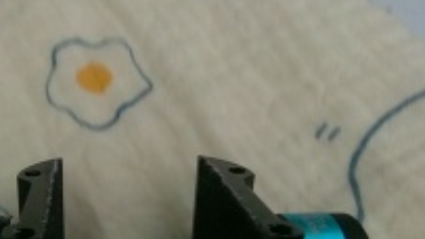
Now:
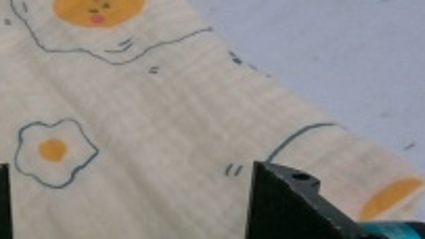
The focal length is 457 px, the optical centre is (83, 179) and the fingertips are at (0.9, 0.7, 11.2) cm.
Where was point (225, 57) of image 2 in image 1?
out of view
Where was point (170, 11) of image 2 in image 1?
out of view
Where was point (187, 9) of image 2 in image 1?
out of view
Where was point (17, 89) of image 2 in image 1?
out of view
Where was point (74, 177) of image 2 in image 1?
[119, 117]
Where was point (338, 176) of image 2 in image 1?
out of view
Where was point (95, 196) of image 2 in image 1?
[144, 144]
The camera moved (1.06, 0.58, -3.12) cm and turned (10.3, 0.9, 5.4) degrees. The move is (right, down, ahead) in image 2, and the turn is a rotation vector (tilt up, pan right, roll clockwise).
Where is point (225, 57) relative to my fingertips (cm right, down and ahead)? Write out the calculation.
In image 1: out of view, so can't triangulate
Depth by eye ≈ 17.9 cm
Right of the camera = (x - centre x) × depth / focal length = (225 - 83) × 17.9 / 457 = 5.6 cm
Down from the camera = (y - centre y) × depth / focal length = (57 - 179) × 17.9 / 457 = -4.8 cm
Offset = (right, down, depth) - fingertips = (5.6, -4.8, 17.9) - (0.9, 0.7, 11.2) = (4.7, -5.5, 6.7) cm
Would the fingertips close on that exact spot? no
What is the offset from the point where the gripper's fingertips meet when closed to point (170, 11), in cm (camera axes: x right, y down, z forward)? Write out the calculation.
In image 1: out of view, so can't triangulate
Depth by eye ≈ 19.2 cm
Right of the camera = (x - centre x) × depth / focal length = (170 - 83) × 19.2 / 457 = 3.7 cm
Down from the camera = (y - centre y) × depth / focal length = (11 - 179) × 19.2 / 457 = -7.1 cm
Offset = (right, down, depth) - fingertips = (3.7, -7.1, 19.2) - (0.9, 0.7, 11.2) = (2.8, -7.8, 8.0) cm
Would the fingertips close on that exact spot? no
